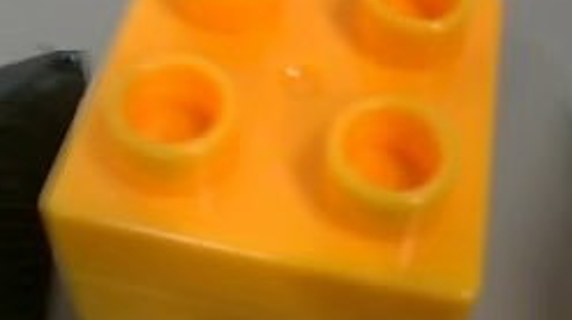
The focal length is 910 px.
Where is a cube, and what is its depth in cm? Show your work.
Pixel: (280, 192)
Edges: (72, 129), (485, 224)
Size in pixels = sqrt((485 - 72)^2 + (224 - 129)^2) = 424 px
True size ≈ 3.4 cm
Distance = focal length * true size / size in pixels = 910 * 3.4 / 424 = 7.3 cm
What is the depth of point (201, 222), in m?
0.07
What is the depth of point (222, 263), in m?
0.07
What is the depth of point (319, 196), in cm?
7.2
